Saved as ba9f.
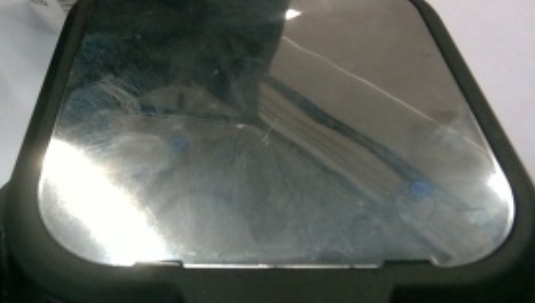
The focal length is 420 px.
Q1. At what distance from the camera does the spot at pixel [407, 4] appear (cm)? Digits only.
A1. 10.2

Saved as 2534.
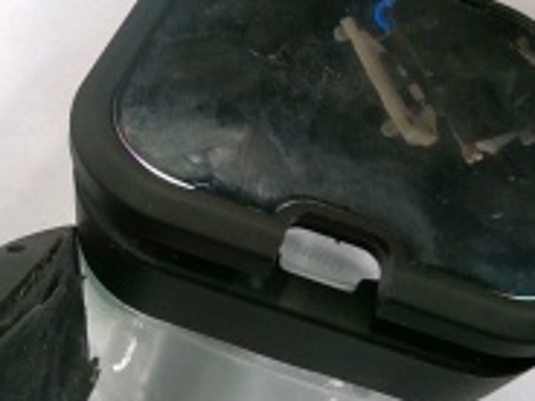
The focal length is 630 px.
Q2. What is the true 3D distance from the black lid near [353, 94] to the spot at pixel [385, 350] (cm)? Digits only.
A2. 3.5

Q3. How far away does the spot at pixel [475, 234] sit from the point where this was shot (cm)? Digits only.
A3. 8.5

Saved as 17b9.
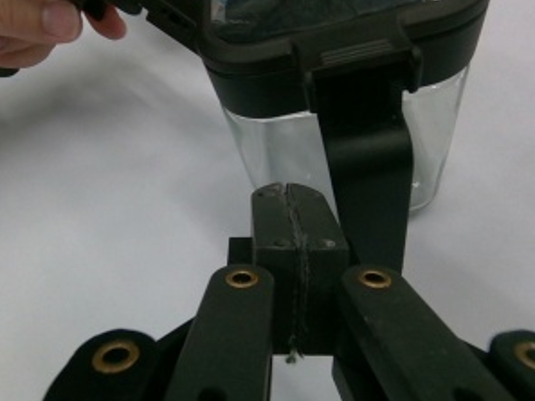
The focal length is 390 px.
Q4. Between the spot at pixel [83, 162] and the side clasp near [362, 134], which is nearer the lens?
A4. side clasp near [362, 134]

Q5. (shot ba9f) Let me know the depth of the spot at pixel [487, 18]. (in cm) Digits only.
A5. 23.8

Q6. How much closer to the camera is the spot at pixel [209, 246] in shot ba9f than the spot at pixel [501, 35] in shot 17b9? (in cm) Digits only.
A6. 13.8

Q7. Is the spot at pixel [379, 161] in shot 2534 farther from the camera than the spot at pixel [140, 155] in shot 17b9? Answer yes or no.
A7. no

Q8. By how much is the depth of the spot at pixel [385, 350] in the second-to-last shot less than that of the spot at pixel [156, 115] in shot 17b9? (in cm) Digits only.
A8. 14.4

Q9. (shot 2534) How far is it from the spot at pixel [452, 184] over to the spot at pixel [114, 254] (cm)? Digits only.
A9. 4.5

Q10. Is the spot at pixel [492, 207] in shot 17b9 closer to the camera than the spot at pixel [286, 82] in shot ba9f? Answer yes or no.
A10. no

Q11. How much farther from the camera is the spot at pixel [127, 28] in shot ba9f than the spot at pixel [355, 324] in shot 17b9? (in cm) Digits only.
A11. 2.6

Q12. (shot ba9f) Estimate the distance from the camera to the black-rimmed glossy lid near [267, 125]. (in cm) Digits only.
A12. 8.0

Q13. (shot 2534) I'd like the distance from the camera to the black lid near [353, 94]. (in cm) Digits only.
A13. 8.9

